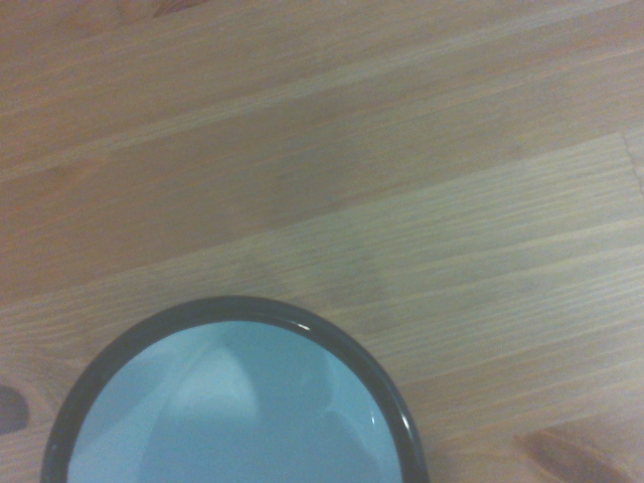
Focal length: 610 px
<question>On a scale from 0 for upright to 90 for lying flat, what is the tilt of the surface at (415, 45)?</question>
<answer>About 90°.</answer>
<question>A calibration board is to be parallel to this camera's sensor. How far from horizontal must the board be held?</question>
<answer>About 8°.</answer>
